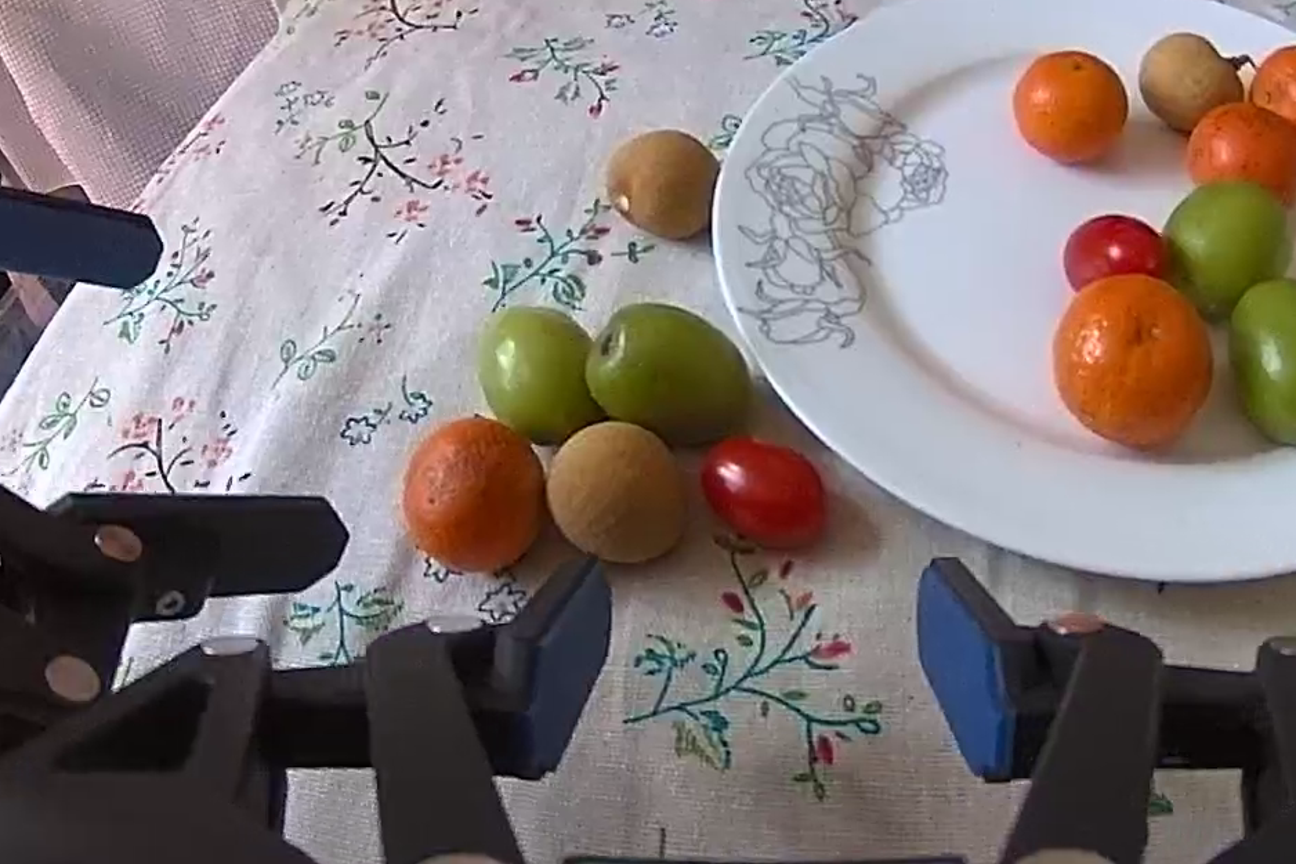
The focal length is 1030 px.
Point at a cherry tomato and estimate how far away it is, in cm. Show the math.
Pixel: (763, 490)
Endpoints: (700, 477), (825, 510)
Size in the image = √((825 - 700)² + (510 - 477)²) = 129 px
Physical size ≈ 2.5 cm
Depth = focal length · physical size / size in the image = 1030 · 2.5 / 129 = 20.0 cm
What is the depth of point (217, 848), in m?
0.054
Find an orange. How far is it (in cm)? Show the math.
Pixel: (1132, 351)
Endpoints: (1102, 437), (1164, 283)
Size in the image = √((1164 - 1102)² + (437 - 283)²) = 166 px
Physical size ≈ 3.3 cm
Depth = focal length · physical size / size in the image = 1030 · 3.3 / 166 = 20.5 cm
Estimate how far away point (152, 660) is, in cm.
20.1
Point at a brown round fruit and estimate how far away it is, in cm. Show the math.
Pixel: (618, 483)
Endpoints: (616, 422), (616, 563)
Size in the image = 563 - 422 = 141 px
Physical size ≈ 2.8 cm
Depth = focal length · physical size / size in the image = 1030 · 2.8 / 141 = 20.5 cm
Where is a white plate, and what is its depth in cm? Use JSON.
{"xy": [886, 214], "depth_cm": 25.8}
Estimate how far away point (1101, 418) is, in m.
0.195
